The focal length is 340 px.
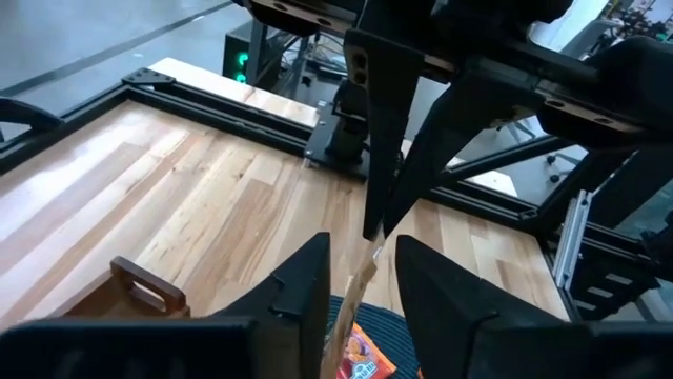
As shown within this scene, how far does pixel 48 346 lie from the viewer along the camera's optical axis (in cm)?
3.4

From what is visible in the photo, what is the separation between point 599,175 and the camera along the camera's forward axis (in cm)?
49.6

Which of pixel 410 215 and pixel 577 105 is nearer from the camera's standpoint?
pixel 577 105

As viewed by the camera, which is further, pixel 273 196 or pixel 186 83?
pixel 186 83

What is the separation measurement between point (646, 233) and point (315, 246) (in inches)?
30.87

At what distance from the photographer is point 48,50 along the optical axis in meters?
1.917

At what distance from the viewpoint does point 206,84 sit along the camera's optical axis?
0.644m

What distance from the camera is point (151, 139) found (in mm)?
496

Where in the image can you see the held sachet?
[361,295]

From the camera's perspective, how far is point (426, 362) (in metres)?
0.082

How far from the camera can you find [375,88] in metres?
0.130

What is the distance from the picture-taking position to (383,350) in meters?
0.349

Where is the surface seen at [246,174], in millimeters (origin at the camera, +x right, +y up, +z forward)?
(-135, 26, 497)

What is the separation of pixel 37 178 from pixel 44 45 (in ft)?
7.261

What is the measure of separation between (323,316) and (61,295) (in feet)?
1.094

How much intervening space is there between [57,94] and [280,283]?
7.124 feet

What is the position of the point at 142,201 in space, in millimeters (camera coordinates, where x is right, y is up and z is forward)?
(-237, -11, 408)
